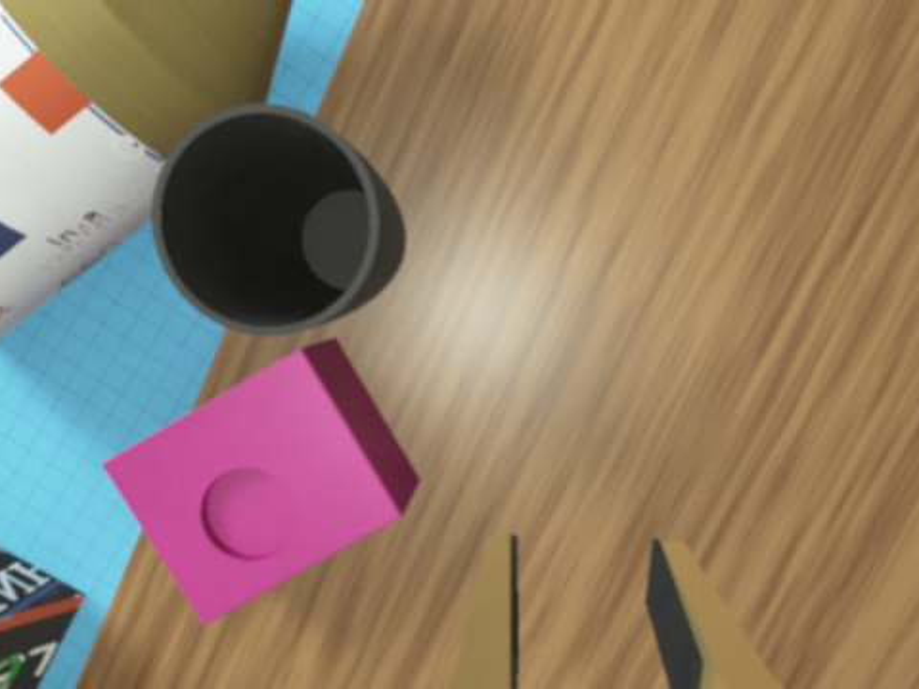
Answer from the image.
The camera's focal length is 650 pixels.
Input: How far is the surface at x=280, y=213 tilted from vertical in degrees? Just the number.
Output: 9
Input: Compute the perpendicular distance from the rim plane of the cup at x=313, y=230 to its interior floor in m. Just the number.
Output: 0.065
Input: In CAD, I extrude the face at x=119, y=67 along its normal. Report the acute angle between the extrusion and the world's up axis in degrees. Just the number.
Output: 38
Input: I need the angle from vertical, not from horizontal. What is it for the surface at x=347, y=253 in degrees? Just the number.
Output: 90
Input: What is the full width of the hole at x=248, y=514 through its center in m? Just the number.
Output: 0.026
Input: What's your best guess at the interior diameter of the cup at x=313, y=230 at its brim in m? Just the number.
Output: 0.042
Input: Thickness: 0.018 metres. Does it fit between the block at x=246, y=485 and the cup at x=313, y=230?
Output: No
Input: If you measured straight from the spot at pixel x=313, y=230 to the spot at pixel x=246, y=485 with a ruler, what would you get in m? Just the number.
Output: 0.076
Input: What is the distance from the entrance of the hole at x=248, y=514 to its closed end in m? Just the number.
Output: 0.004
